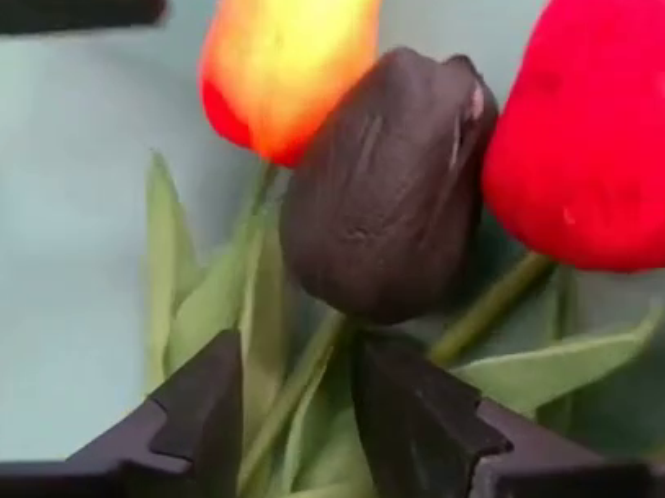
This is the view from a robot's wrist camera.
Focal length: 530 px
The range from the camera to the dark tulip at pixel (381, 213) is 0.081 metres.
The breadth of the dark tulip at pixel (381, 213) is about 0.029 metres.
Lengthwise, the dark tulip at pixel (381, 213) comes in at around 0.042 metres.
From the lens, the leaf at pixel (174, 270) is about 0.144 metres away.
